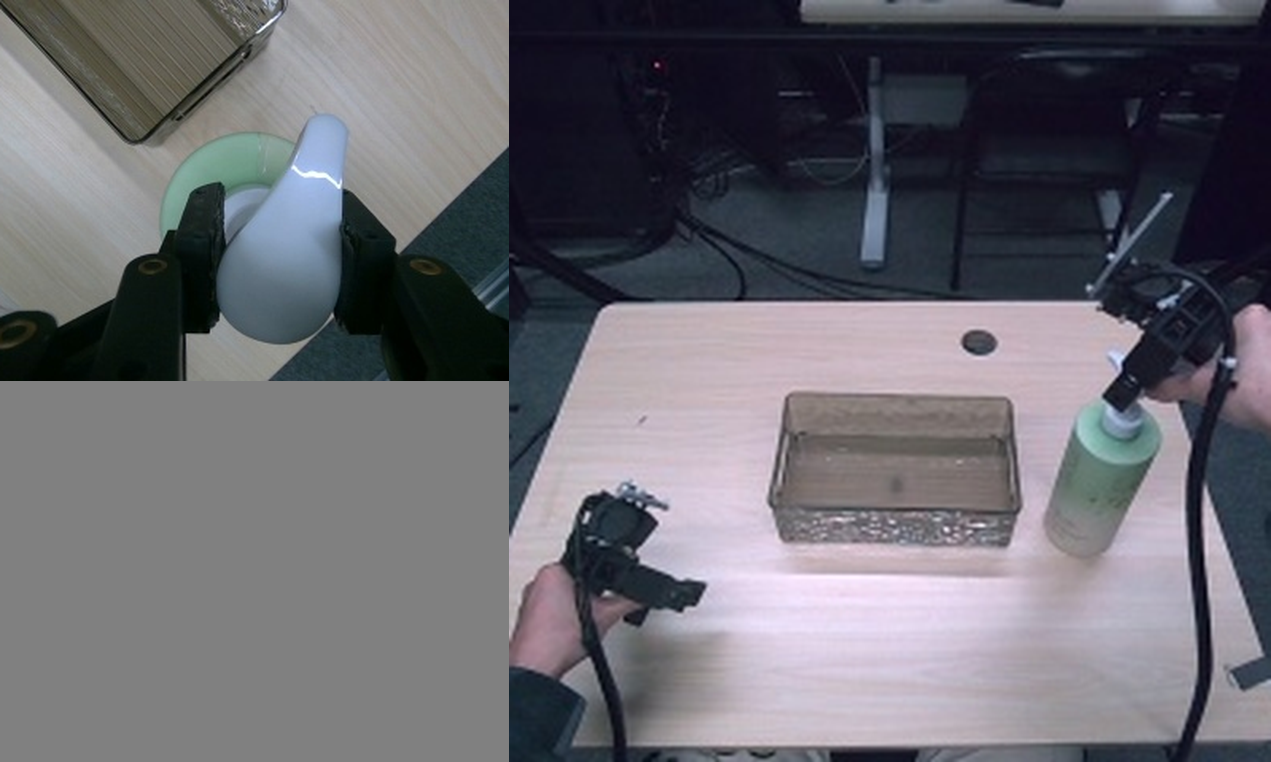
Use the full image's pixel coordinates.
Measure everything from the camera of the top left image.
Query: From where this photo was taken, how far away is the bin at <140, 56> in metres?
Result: 0.311
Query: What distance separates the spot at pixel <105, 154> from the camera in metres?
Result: 0.315
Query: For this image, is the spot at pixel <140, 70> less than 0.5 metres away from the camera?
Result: yes
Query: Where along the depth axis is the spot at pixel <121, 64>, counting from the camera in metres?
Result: 0.310
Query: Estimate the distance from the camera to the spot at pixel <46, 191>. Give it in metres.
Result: 0.313
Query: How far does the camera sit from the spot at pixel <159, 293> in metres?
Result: 0.063
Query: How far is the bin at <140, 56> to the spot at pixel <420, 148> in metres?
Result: 0.281
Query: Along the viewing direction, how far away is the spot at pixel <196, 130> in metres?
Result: 0.322
